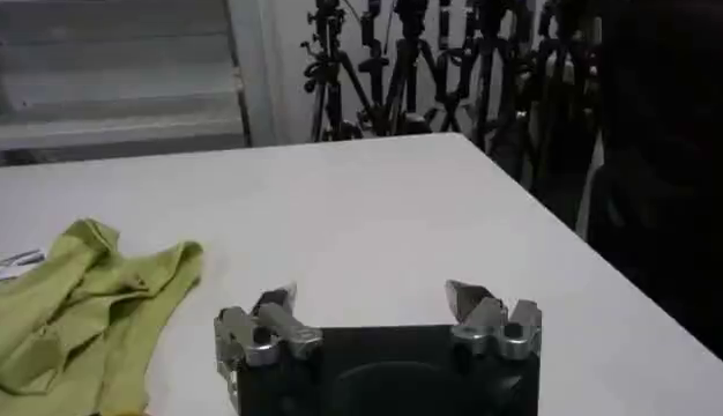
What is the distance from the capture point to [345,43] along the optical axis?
61.87 inches

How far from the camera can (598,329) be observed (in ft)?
0.94

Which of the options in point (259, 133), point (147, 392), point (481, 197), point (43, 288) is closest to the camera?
point (147, 392)

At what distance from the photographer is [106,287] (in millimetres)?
336

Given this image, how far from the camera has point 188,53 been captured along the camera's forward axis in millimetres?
1365

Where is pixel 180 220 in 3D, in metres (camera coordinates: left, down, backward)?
(0.224, 0.015, -0.475)

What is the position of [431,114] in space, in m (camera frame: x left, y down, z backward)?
(-0.255, -0.339, -1.399)

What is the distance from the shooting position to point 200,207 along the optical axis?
19.88 inches

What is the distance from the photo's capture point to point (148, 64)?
1366mm

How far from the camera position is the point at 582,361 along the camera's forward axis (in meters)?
0.26

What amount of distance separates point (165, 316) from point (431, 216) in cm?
29.3

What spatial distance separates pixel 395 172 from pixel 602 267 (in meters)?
0.30

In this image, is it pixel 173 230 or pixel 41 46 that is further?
pixel 41 46

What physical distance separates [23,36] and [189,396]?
63.82 inches

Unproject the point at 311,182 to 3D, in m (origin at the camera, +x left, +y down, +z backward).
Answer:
(0.073, -0.038, -0.558)

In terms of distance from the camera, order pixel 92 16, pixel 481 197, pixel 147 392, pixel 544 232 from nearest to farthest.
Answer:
pixel 147 392 < pixel 544 232 < pixel 481 197 < pixel 92 16

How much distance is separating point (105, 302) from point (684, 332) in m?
0.45

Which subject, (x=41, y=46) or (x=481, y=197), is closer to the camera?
(x=481, y=197)

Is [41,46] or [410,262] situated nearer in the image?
[410,262]

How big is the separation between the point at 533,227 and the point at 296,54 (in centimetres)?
139.1

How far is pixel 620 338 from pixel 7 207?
73.6cm

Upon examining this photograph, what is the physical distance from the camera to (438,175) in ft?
1.85

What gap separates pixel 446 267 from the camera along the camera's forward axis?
365mm
